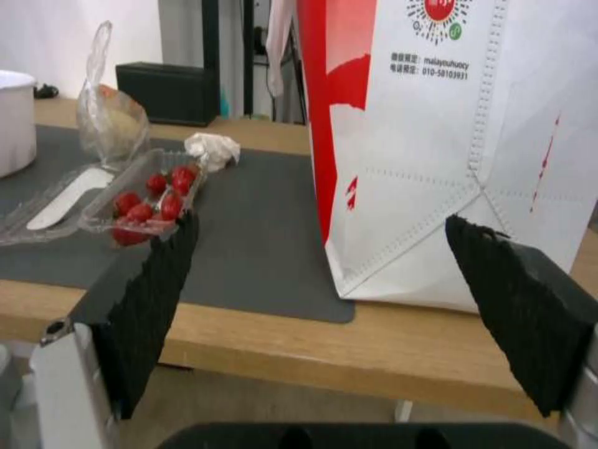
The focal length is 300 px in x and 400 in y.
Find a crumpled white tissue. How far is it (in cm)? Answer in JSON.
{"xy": [212, 150], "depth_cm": 50.5}
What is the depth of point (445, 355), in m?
0.25
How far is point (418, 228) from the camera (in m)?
0.26
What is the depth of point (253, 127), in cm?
75.8
